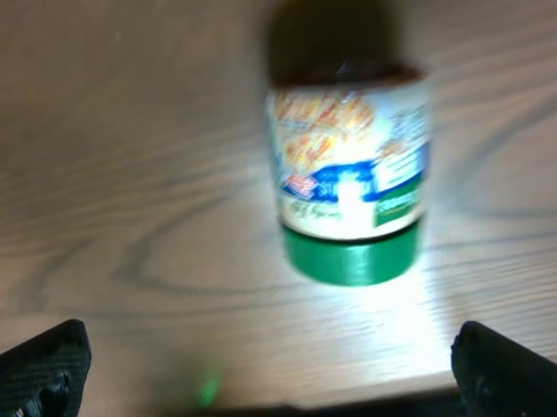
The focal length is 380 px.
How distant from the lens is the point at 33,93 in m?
0.201

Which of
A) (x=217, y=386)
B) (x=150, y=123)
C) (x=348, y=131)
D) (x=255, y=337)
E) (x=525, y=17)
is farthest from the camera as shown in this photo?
(x=217, y=386)

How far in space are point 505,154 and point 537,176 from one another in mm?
23

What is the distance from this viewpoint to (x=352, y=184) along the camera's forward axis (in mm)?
140

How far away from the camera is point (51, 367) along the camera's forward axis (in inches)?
3.21

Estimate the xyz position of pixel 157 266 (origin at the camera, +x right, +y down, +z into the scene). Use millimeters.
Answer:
(-82, 39, 251)

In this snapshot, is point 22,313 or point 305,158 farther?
point 22,313

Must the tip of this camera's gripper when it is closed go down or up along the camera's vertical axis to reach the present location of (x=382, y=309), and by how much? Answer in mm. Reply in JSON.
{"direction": "down", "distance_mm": 34}

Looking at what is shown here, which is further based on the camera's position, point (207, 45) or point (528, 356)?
point (207, 45)

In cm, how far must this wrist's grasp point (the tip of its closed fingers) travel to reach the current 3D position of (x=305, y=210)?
6.7

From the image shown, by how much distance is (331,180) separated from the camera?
0.460ft

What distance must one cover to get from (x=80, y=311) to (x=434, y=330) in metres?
0.255

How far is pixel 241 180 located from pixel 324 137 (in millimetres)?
90

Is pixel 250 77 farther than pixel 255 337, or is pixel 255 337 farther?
pixel 255 337

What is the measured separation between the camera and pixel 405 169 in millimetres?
142

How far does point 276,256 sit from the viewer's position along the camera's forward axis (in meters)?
0.239

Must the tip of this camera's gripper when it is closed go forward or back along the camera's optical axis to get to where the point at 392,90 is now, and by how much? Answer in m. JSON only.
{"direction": "forward", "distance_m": 0.035}

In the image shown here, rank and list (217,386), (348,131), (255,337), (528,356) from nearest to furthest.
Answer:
(528,356)
(348,131)
(255,337)
(217,386)

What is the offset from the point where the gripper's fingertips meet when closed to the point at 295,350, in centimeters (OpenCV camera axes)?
(1.6, 7.1, 18.2)

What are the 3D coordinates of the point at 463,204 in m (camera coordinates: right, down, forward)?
(0.103, -0.002, 0.212)

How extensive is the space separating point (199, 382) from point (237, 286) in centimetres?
11.0

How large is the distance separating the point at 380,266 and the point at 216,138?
11.0 cm

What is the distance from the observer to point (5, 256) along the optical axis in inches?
10.15

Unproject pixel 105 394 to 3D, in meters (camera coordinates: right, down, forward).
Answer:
(-0.152, 0.163, 0.323)

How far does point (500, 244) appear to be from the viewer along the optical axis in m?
0.222

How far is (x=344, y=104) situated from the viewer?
0.424ft

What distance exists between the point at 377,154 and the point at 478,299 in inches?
6.28
